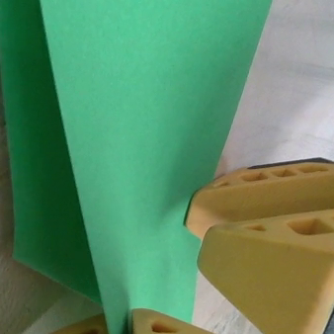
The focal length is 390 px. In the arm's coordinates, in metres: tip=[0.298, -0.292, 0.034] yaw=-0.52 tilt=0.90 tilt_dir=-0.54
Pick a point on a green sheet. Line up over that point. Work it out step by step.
Green sheet: at (143, 99)
Where the gripper would land: (69, 293)
Error right in the picture ~ 0.026 m
Error up in the picture ~ 0.048 m
Picture right, in the arm's axes = (cos(yaw), sin(yaw)) = (cos(-0.52), sin(-0.52)) = (0.868, -0.497)
Picture up, in the arm's axes = (-sin(yaw), cos(yaw)) = (0.497, 0.868)
Move = error right * picture right + error up * picture up = 0.026 * (0.868, -0.497) + 0.048 * (0.497, 0.868) = (0.046, 0.029) m
Goal = tip + move = (0.298, -0.292) + (0.046, 0.029) = (0.344, -0.263) m
Length of the move = sqrt(0.046**2 + 0.029**2) = 0.054 m
Lined up already (within 0.02 m)? 0.054 >= 0.02, so no
